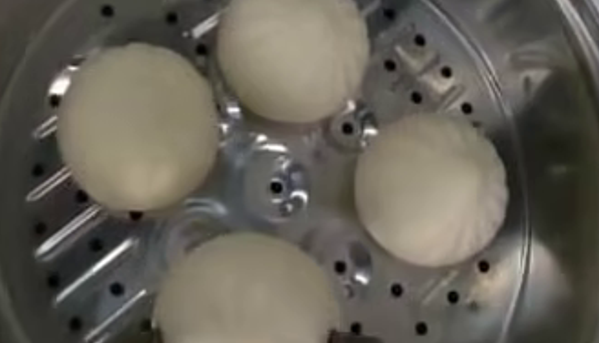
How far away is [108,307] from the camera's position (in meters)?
0.271

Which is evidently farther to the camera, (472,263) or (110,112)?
(472,263)

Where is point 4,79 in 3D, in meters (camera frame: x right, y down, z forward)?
(-0.132, -0.042, 0.254)

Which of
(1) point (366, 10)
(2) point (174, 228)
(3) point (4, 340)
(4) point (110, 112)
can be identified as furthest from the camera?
(1) point (366, 10)

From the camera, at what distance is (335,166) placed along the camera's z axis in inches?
12.10

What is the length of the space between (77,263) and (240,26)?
0.135 meters

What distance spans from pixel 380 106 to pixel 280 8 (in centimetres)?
7.5

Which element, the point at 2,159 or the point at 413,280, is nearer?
the point at 2,159

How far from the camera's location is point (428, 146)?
0.284m

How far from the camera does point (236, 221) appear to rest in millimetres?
289

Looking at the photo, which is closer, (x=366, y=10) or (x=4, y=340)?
(x=4, y=340)

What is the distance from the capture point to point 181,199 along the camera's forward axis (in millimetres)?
278

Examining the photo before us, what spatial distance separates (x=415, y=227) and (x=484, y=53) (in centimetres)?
10.1

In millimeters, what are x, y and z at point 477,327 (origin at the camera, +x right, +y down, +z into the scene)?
(86, 77, 302)

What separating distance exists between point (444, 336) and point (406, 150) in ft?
0.314

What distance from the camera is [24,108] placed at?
0.269m

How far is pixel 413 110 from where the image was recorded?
0.320m

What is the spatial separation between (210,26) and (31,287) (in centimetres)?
15.7

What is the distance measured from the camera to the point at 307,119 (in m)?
0.299

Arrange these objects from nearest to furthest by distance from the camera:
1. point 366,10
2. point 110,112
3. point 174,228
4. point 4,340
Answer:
point 4,340 → point 110,112 → point 174,228 → point 366,10

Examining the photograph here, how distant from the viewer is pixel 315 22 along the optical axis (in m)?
0.281

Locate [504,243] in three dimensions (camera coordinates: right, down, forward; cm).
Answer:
(9.9, 3.6, 30.8)

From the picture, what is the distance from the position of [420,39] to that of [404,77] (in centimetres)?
2.3
